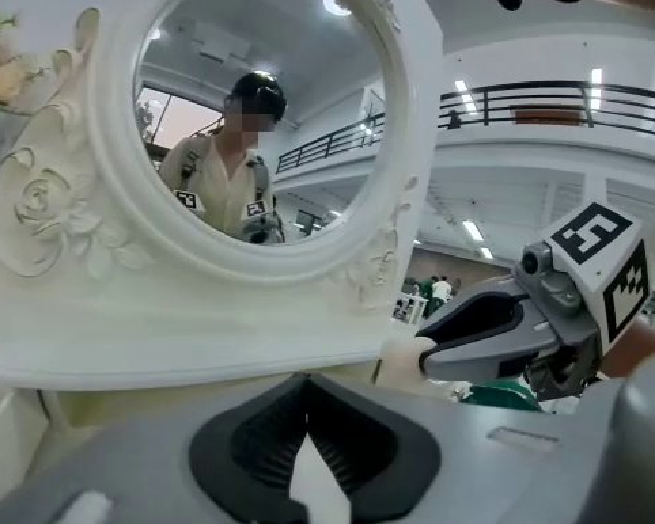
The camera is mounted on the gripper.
(1) How far from the camera would you say the spot at x=405, y=363 is in centimetres? A rough figure will do.
Solution: It's roughly 15 cm from the lens.
(2) How far from the camera would you say the spot at x=450, y=350 is in centimetres? A rough figure will do.
Solution: It's roughly 14 cm from the lens.
(3) How far from the camera would you say the spot at x=265, y=261 is in centimetres? A rough figure will do.
Solution: It's roughly 25 cm from the lens.
(4) How far from the camera would you say the spot at x=174, y=251 is in centimetres? A rough figure will do.
Solution: It's roughly 18 cm from the lens.
(5) How far from the camera would you say the spot at x=375, y=291 is in centimetres? A rough figure will do.
Solution: It's roughly 43 cm from the lens.
